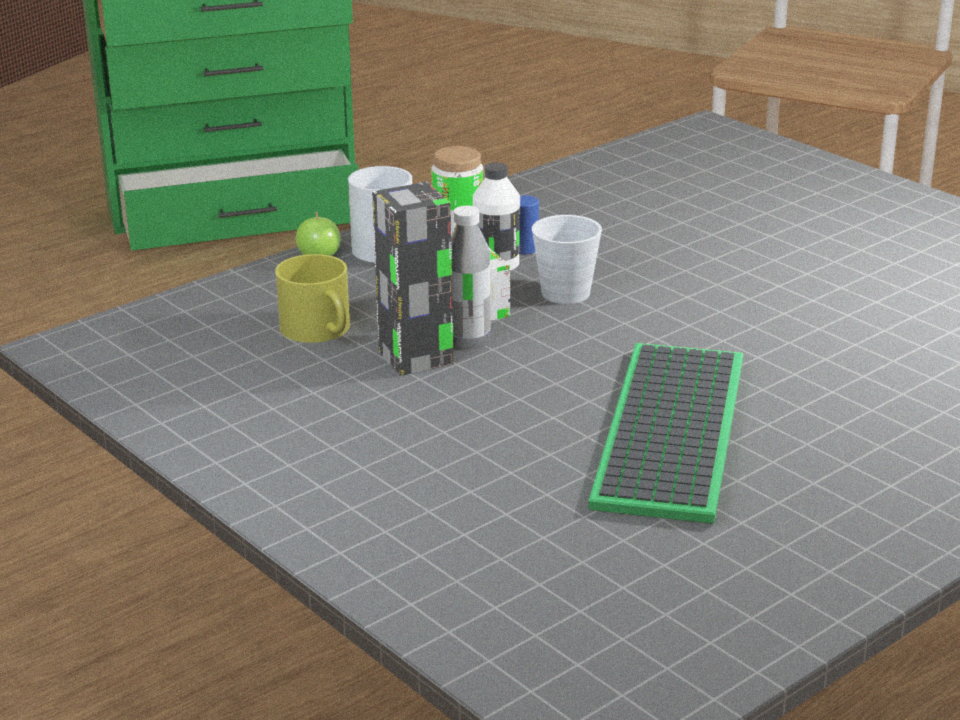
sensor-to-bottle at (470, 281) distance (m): 2.03
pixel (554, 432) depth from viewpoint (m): 1.90
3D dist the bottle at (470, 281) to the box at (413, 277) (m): 0.09
